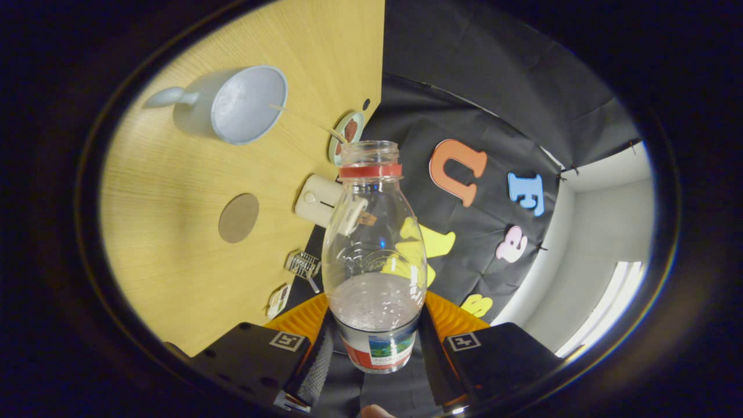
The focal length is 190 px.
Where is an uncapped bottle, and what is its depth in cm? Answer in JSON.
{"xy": [374, 249], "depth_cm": 9.0}
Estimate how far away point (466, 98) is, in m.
0.781
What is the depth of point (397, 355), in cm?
10.0
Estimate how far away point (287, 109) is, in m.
0.306
